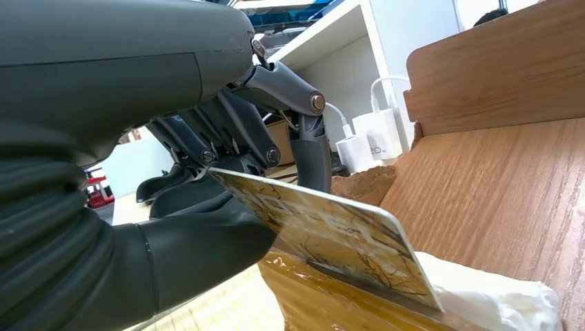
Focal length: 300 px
Next, the distance between the point at (x=153, y=144) and the point at (x=405, y=143). Report lengths in cm.
125.6 cm.

Of the point at (x=405, y=143) and the point at (x=153, y=144), which is a longer way from the camera?
The point at (x=153, y=144).

